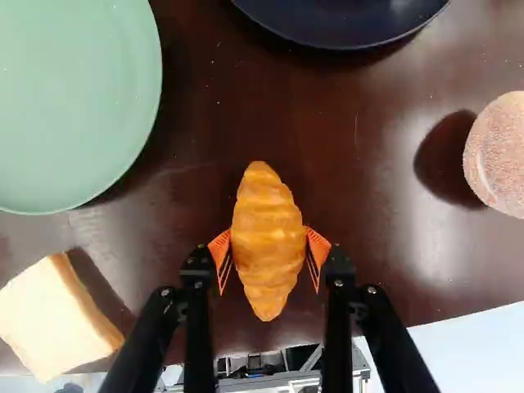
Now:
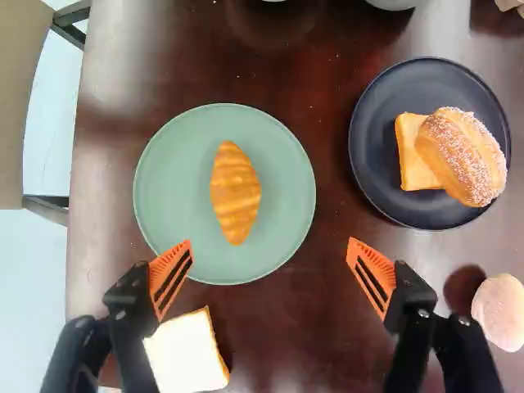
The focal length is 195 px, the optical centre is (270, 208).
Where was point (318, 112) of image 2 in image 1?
out of view
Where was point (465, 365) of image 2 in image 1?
on the gripper
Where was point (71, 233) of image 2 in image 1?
out of view
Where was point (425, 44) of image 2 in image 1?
out of view
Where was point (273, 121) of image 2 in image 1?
out of view
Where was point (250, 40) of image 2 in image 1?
out of view
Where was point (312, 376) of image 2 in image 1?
[239, 320]
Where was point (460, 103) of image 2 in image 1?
out of view
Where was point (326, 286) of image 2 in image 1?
[225, 186]
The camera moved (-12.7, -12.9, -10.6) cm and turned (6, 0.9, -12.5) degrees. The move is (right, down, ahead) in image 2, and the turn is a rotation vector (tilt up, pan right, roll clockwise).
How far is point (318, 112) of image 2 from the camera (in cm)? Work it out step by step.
Same point in image 1: out of view, so can't triangulate
Depth ≈ 28.7 cm
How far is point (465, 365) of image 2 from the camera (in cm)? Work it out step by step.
Same point in image 1: it moves with the camera, so can't triangulate
Depth ≈ 8.1 cm
